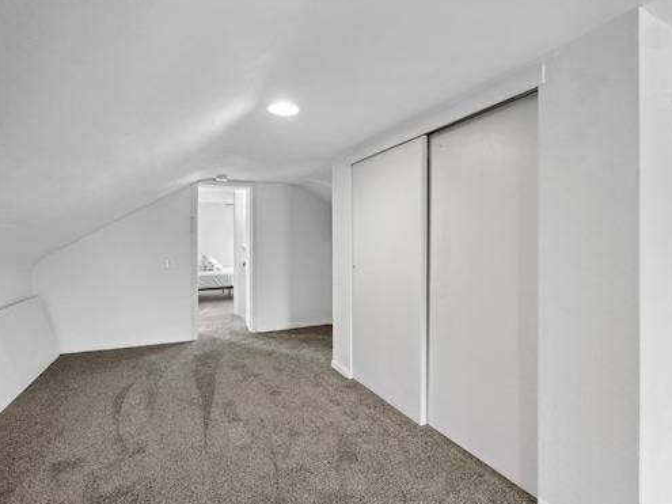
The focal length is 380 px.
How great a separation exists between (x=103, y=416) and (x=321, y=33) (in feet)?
8.98

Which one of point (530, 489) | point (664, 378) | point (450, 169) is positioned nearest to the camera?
point (664, 378)

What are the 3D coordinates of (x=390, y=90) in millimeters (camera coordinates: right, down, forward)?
(280, -827, 1939)

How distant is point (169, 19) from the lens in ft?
3.50

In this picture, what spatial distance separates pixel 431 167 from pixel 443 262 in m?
0.62

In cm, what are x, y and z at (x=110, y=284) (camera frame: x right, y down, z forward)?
(-251, 37, 423)

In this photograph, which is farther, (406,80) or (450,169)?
(450,169)

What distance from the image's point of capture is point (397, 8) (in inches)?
48.7

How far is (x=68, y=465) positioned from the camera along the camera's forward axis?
2005 millimetres

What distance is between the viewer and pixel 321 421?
245 centimetres

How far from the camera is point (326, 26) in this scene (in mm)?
1329

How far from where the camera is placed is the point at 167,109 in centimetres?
170

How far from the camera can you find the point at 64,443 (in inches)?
87.7

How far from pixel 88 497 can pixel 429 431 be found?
1.84 meters

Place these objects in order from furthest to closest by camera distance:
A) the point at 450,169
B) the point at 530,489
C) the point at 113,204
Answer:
1. the point at 113,204
2. the point at 450,169
3. the point at 530,489

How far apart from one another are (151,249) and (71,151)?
3.01 meters

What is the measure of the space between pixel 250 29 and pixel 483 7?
0.77 m

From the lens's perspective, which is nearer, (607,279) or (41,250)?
(607,279)

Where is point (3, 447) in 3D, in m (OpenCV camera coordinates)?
(-1.93, 1.14, 2.19)

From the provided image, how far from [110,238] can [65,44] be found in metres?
3.78

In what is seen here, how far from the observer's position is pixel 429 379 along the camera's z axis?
2.42 metres

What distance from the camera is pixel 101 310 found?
4.19 metres

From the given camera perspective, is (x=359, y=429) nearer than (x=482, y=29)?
No
